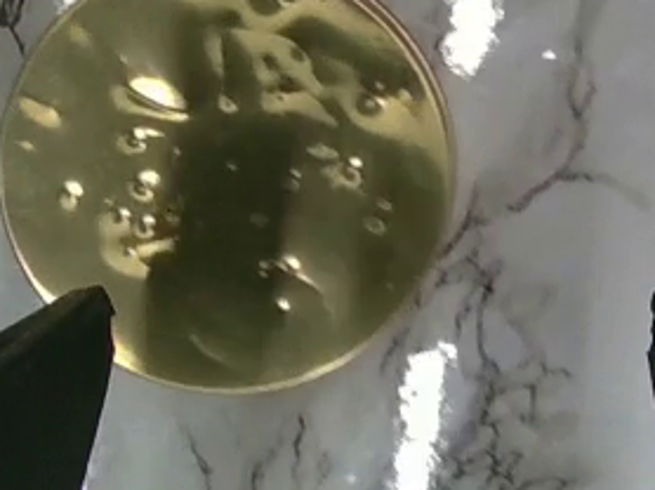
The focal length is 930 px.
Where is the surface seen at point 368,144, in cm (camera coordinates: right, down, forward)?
(0.8, -1.8, 16.9)

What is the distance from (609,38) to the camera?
0.567 ft

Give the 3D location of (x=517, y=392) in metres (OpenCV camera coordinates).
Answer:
(0.040, 0.030, 0.192)

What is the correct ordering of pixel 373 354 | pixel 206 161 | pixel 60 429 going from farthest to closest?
pixel 373 354, pixel 206 161, pixel 60 429

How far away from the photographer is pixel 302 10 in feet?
0.539

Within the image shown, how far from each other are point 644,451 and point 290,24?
115 millimetres

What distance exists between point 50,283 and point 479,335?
0.084m

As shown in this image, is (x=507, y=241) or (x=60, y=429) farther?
(x=507, y=241)

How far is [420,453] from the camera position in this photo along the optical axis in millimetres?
196

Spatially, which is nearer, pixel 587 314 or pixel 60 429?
pixel 60 429

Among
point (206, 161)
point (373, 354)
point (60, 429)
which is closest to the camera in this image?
point (60, 429)

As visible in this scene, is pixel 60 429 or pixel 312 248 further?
pixel 312 248

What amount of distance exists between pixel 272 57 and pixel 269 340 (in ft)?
0.174

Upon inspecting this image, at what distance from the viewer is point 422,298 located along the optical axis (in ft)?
0.614

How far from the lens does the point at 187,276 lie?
176mm

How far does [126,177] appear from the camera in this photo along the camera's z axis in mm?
172

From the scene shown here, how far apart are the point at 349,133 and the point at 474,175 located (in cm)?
2.8

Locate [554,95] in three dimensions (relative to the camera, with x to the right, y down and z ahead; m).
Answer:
(0.044, -0.029, 0.176)

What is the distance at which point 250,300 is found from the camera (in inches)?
6.96

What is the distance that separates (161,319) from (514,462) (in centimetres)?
7.9

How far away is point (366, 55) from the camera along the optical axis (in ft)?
0.547

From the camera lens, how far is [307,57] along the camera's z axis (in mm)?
166

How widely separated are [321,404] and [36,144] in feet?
0.248
